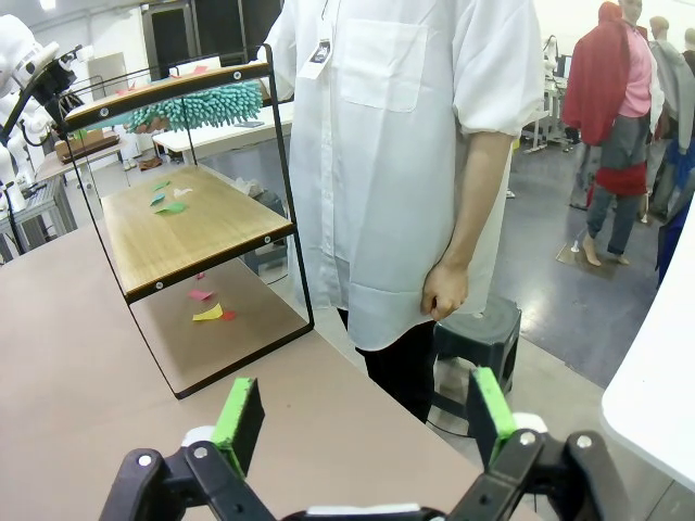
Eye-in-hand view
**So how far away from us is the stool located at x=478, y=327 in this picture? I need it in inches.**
44.0in

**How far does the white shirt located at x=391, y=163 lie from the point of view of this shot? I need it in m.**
0.517m

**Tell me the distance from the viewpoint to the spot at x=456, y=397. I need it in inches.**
49.7in

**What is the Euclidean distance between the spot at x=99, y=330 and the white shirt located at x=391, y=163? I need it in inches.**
21.0in

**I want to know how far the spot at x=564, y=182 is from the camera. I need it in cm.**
300.5cm

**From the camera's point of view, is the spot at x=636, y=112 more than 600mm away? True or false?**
true

